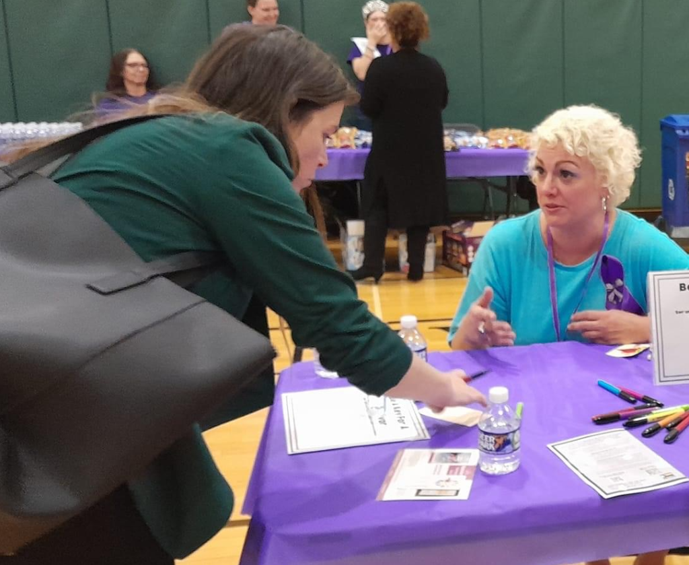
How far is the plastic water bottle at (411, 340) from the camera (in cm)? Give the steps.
Opposite edges: (408, 314), (426, 361)
Actual span parallel to the image plane: about 11.0 cm
Apparent span = sqrt((426 - 408)^2 + (361 - 314)^2) = 50 px
Focal length: about 750 px
Depth = focal length * actual span / apparent span = 750 * 11.0 / 50 = 165.0 cm
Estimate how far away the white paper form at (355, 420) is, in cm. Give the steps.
Opposite edges: (283, 423), (417, 408)
Actual span parallel to the image plane: about 25.2 cm
Apparent span = sqrt((417 - 283)^2 + (423 - 408)^2) = 135 px
Depth = focal length * actual span / apparent span = 750 * 25.2 / 135 = 140.0 cm
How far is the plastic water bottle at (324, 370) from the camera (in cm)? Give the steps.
Opposite edges: (313, 350), (338, 377)
Actual span parallel to the image plane: about 8.1 cm
Apparent span = sqrt((338 - 313)^2 + (377 - 350)^2) = 37 px
Depth = focal length * actual span / apparent span = 750 * 8.1 / 37 = 164.2 cm
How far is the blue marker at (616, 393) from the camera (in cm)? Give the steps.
Opposite edges: (597, 380), (636, 402)
Actual span parallel to the image plane: about 8.7 cm
Apparent span = sqrt((636 - 597)^2 + (402 - 380)^2) = 45 px
Depth = focal length * actual span / apparent span = 750 * 8.7 / 45 = 145.0 cm
